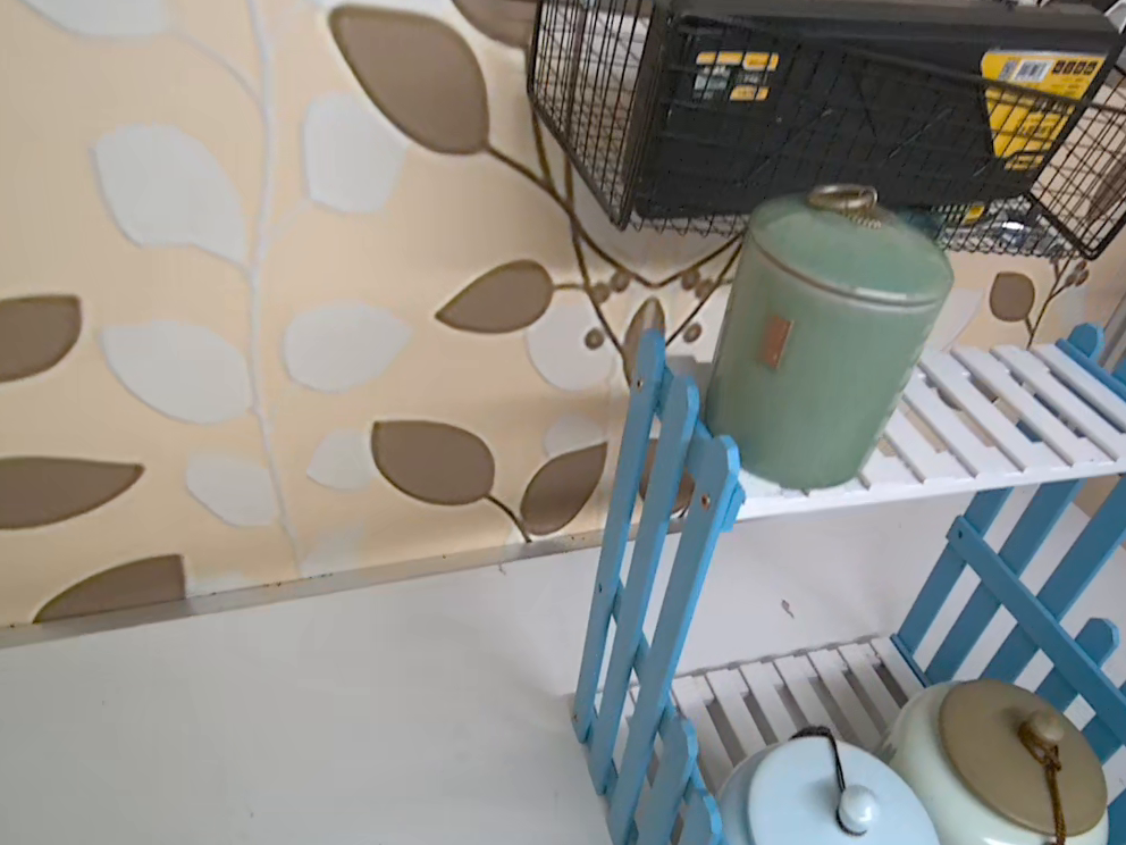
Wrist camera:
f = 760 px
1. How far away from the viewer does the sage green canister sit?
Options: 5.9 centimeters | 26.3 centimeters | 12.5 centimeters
26.3 centimeters
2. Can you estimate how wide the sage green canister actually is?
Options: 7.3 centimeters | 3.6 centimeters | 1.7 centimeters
7.3 centimeters
